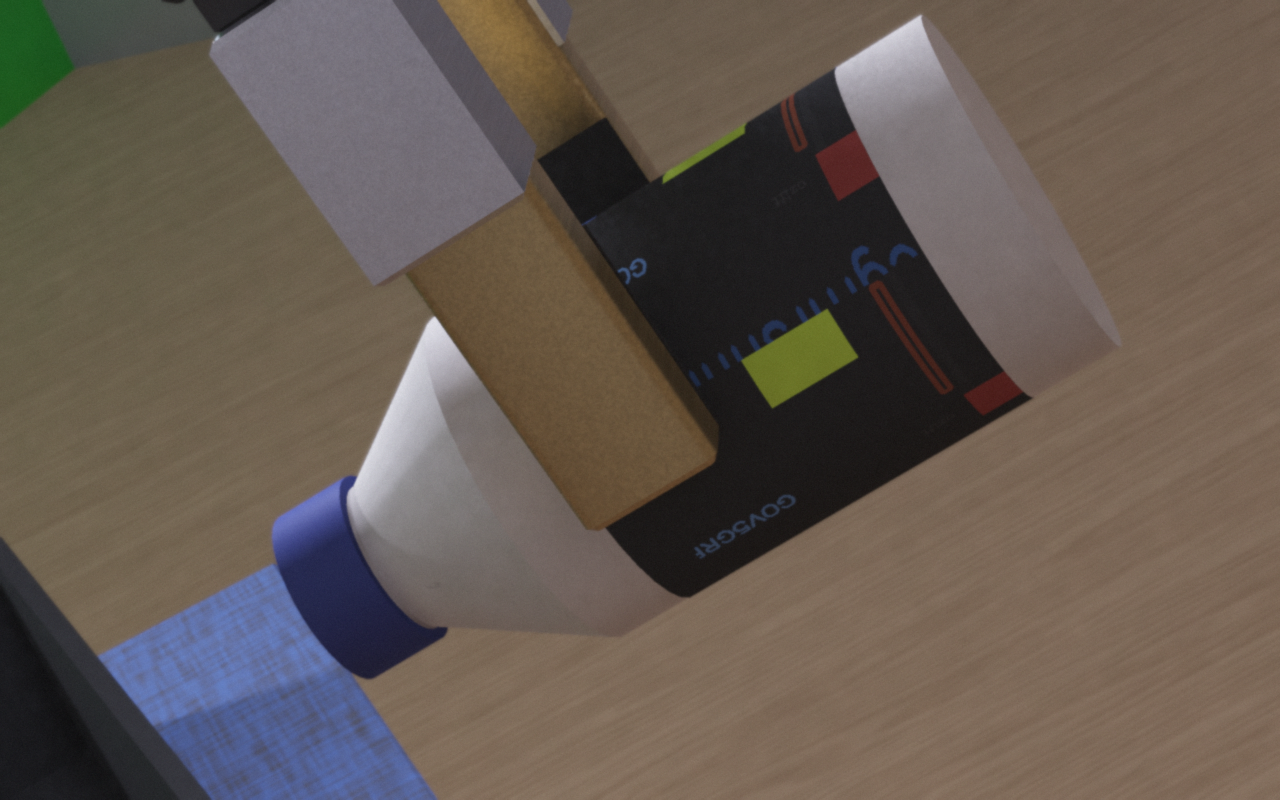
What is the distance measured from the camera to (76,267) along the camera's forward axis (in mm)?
4224

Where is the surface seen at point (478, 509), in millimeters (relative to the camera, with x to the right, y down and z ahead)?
(-24, 16, 433)

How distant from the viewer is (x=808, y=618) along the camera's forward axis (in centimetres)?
256.2

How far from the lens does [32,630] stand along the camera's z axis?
1.151 meters

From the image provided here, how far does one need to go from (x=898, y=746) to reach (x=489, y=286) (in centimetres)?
196.4

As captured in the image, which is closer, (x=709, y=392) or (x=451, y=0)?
(x=709, y=392)

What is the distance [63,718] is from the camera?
1222 millimetres

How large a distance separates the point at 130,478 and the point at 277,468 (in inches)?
9.29

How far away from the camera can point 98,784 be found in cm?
120.2

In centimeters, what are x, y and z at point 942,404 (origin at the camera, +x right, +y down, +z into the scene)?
(4.4, 0.1, 42.7)

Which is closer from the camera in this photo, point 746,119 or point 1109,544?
point 1109,544

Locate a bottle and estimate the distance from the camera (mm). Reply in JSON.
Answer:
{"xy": [794, 324], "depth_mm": 420}

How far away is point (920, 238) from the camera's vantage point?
0.415m

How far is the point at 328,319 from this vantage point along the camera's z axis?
11.987ft

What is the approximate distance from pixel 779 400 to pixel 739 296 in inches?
0.64

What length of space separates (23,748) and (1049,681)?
1.260m

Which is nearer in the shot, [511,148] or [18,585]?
[511,148]

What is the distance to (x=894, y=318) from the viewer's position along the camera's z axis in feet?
1.371
